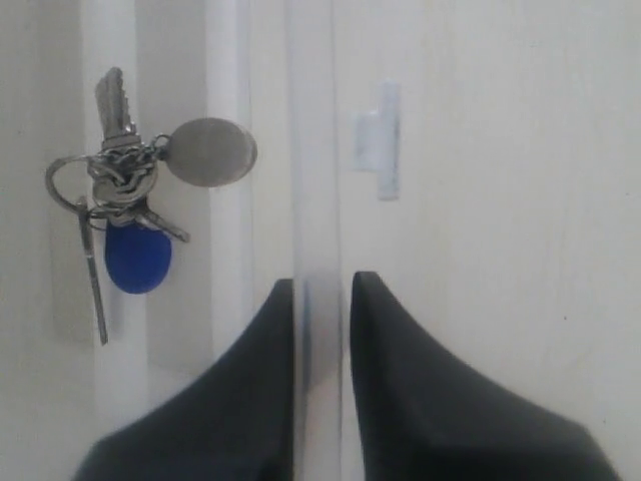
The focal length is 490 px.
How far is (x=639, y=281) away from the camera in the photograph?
0.179m

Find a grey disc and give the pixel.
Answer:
(208, 152)

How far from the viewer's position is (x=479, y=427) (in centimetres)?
5.9

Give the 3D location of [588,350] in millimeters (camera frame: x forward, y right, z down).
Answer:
(189, 102, 50)

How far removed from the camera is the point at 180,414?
0.065m

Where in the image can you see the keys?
[125,216]

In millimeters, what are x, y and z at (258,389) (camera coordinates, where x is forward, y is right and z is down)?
(73, -9, 25)

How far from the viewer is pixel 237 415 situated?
0.064m

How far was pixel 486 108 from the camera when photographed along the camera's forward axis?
0.204 m

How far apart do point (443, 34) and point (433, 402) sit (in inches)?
7.18

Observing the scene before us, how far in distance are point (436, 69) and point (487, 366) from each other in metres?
0.128

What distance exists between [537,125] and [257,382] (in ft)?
0.540

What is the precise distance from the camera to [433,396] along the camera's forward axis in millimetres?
69

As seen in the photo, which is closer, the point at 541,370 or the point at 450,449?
the point at 450,449

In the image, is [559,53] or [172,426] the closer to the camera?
[172,426]

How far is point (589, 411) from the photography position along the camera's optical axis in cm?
18.9

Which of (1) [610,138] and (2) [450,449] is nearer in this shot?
(2) [450,449]

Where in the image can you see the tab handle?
(378, 141)

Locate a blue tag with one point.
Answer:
[139,259]

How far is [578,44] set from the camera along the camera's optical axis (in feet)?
0.610
